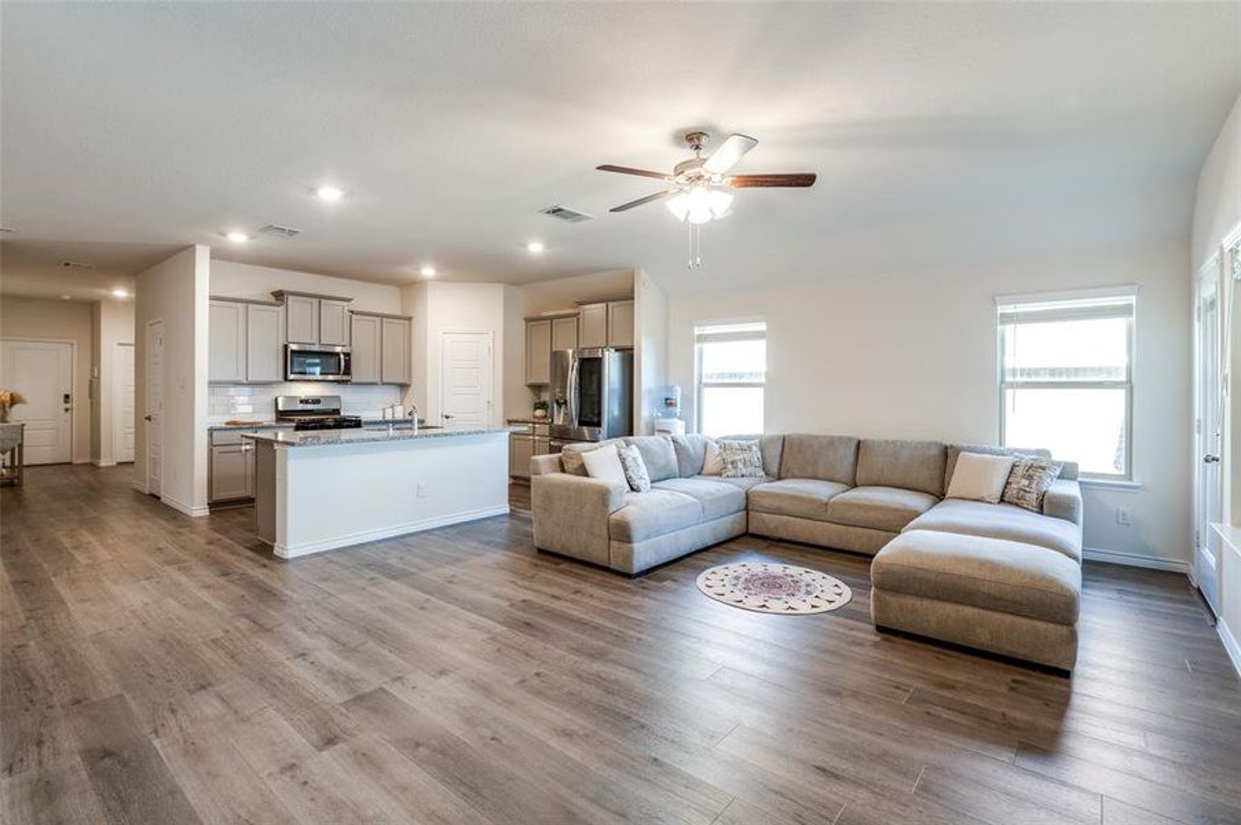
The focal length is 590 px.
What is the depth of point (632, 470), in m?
4.770
